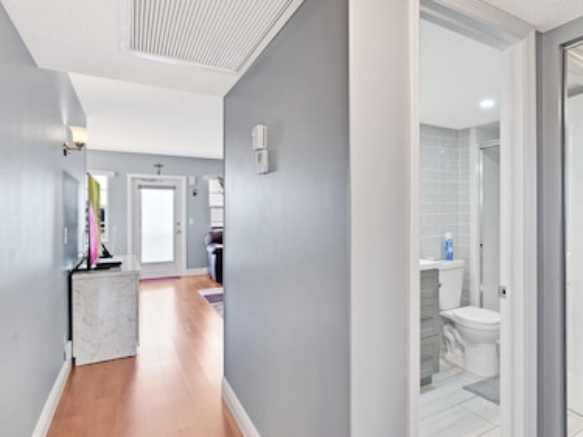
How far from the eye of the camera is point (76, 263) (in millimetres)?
4601

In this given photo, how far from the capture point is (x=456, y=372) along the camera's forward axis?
3.02 m

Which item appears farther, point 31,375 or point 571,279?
point 31,375

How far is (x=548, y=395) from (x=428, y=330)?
3.95 feet

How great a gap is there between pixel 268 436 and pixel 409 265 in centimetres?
135

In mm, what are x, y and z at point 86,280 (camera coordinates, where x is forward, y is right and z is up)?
(3898, -1841, -581)

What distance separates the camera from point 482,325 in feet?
8.97

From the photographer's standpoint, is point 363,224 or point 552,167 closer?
point 363,224

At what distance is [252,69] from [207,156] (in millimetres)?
6271

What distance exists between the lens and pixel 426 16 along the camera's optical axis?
1471mm

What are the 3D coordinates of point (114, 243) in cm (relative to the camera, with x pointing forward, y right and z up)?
(822, -339, -49)

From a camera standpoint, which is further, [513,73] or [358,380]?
[513,73]

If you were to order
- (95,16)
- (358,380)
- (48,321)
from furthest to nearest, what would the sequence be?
(48,321) > (95,16) > (358,380)

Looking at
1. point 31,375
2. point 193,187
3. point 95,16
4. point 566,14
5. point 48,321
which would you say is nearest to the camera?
point 566,14

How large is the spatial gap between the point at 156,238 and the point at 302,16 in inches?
302

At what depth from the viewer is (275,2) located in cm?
165

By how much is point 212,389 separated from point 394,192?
8.42 feet

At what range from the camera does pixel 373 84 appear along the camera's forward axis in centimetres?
125

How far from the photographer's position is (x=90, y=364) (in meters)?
3.89

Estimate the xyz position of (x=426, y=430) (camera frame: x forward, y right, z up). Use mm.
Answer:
(2286, 902, -1380)

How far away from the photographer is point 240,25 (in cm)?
189

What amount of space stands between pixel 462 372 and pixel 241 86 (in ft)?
9.54

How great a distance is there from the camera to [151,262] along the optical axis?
28.1ft
